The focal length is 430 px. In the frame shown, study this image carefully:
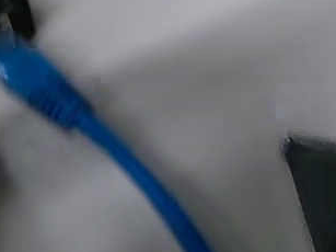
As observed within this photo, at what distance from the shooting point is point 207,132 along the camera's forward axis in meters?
0.11

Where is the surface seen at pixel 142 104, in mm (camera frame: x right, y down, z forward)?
(-7, -5, 111)

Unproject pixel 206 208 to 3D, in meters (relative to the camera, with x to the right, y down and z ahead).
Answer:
(0.008, 0.018, 0.098)

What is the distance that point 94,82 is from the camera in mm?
114

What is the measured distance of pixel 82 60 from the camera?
4.63 inches

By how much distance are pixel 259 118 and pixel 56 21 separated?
0.06 meters

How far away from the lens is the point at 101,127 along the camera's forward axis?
0.10 metres

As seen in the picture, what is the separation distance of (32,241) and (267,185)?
0.177 feet

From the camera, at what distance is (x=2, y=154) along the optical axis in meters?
0.10

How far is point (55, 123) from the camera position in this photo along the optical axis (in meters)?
0.10

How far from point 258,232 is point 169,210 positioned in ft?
0.07

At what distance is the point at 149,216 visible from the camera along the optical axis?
9.6 cm

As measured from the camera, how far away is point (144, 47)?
12.2cm

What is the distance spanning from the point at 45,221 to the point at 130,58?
5.1 centimetres

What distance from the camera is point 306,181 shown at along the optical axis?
8.9cm

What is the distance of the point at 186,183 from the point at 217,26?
50mm

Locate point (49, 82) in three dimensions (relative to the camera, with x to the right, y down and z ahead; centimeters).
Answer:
(-2.8, -1.0, 10.1)
